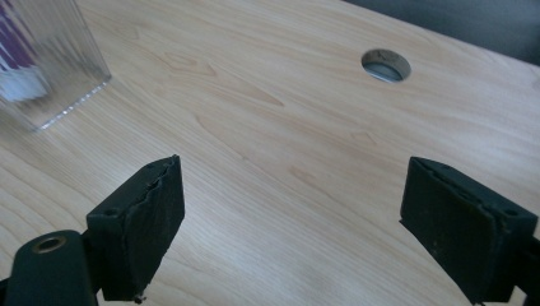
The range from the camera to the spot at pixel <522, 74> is 28.7 cm.
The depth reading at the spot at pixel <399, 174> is 21.6 cm.
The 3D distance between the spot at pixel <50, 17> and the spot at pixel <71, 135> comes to 8.5 cm.
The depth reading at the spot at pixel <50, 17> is 18.8 cm.
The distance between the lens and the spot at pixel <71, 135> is 22.0 cm.
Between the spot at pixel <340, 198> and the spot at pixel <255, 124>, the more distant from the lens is the spot at pixel <255, 124>.
